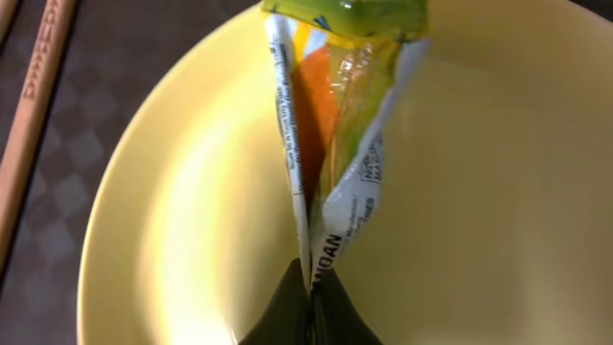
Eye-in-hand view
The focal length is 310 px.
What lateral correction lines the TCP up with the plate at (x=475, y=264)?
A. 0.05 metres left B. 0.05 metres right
B
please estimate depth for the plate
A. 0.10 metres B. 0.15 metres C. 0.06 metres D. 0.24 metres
A
